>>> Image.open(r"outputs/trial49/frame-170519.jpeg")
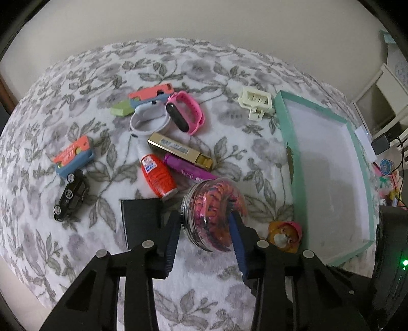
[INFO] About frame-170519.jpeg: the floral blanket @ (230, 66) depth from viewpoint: 0.278 m.
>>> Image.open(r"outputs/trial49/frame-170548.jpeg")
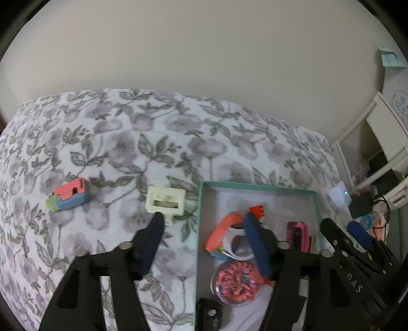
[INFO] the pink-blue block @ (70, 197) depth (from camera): 0.179 m.
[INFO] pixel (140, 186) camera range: 0.231 m.
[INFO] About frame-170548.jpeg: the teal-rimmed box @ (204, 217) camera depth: 0.225 m.
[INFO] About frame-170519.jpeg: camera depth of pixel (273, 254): 0.067 m.
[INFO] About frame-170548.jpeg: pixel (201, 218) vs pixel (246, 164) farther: Pixel (246, 164).
